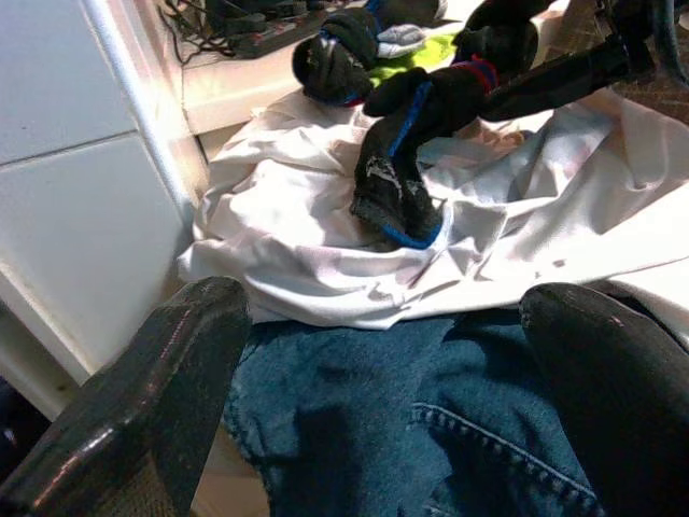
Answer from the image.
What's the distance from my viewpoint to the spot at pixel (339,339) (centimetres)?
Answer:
Approximately 22.6 centimetres
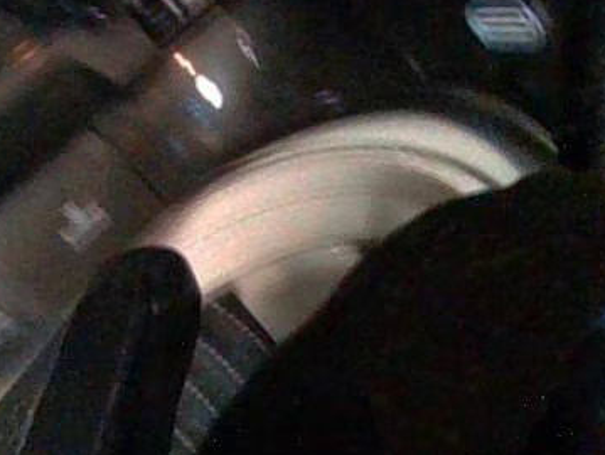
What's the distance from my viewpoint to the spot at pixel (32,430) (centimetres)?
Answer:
Approximately 6.3 centimetres
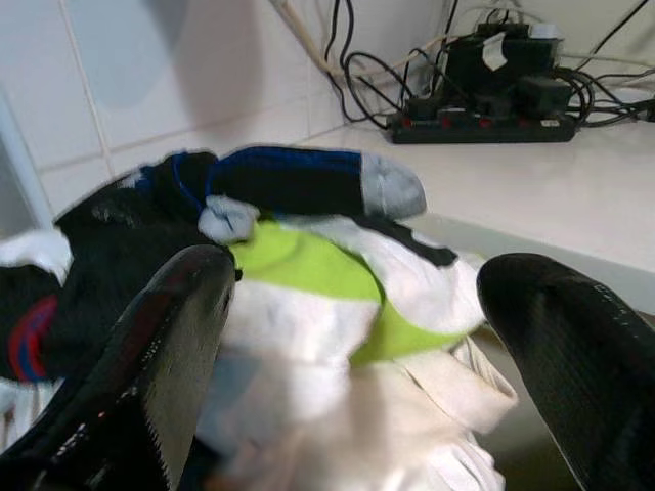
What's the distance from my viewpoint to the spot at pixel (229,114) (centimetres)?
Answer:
Approximately 45.5 centimetres
